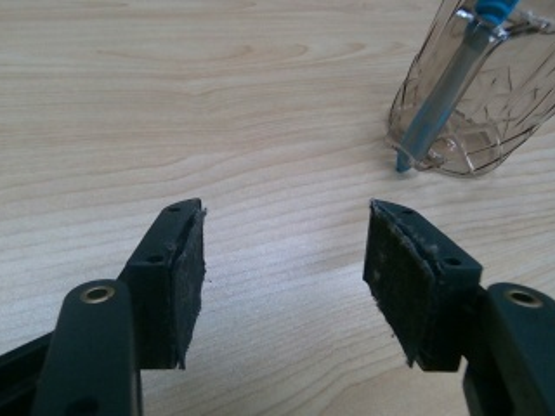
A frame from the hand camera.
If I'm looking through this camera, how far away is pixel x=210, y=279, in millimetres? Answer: Close to 149 mm.
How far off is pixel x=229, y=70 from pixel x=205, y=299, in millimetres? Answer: About 154 mm apart.
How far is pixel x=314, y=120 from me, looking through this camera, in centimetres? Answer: Its depth is about 22.3 cm.
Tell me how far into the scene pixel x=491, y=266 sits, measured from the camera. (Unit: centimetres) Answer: Close to 18.6 cm.
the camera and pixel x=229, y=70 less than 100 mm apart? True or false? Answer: False
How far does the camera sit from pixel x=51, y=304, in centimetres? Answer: Roughly 12.9 cm from the viewpoint.
